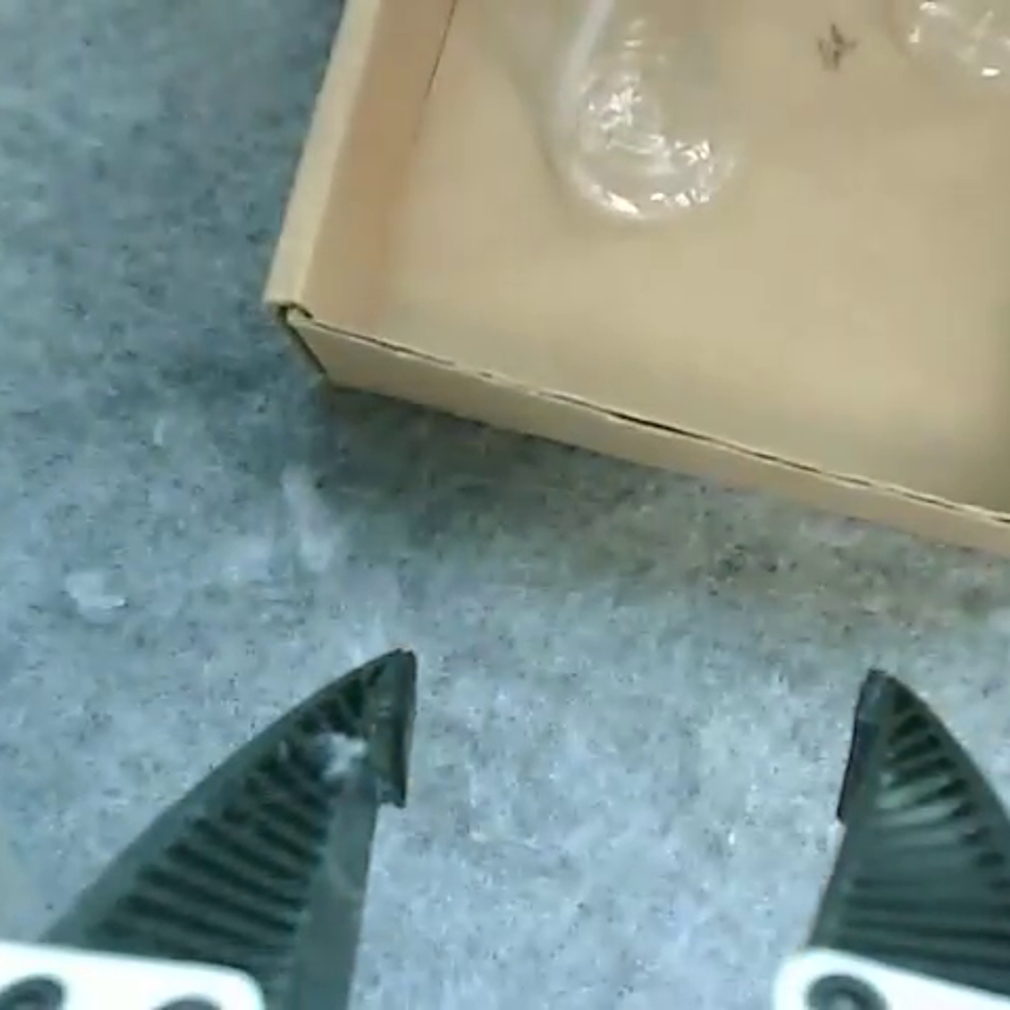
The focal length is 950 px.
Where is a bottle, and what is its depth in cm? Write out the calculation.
Location: (630, 104)
Endpoints: (537, 120), (721, 83)
Size in pixels = √((721 − 537)² + (120 − 83)²) = 188 px
True size ≈ 3.7 cm
Distance from the camera = focal length × true size ÷ size in pixels = 950 × 3.7 ÷ 188 = 18.7 cm
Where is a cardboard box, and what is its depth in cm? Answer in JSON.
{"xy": [899, 335], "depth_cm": 18.3}
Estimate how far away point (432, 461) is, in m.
0.182
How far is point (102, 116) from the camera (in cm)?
19.1
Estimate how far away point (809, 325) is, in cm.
18.3
